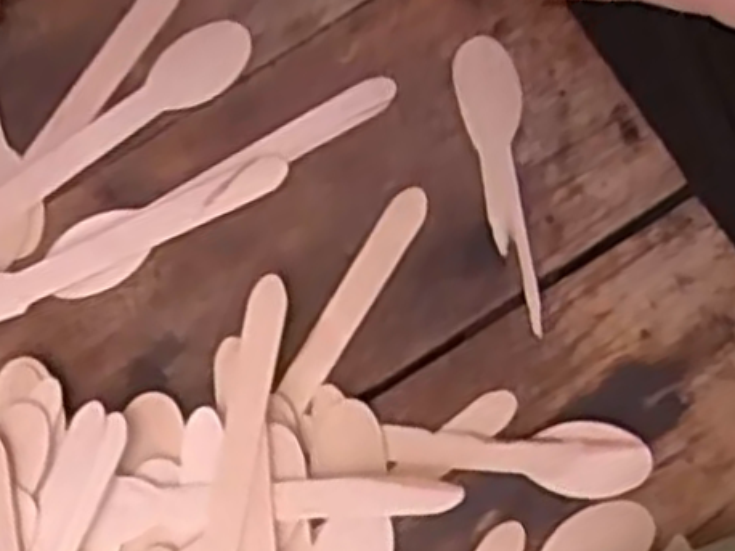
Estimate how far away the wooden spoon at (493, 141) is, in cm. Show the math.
Edges: (466, 40), (543, 333)
True size parallel to the image plane: about 11.9 cm
Size in pixels = sqrt((543 - 466)^2 + (333 - 40)^2) = 303 px
Focal length: about 1090 px
Depth = focal length * true size / size in pixels = 1090 * 11.9 / 303 = 42.8 cm
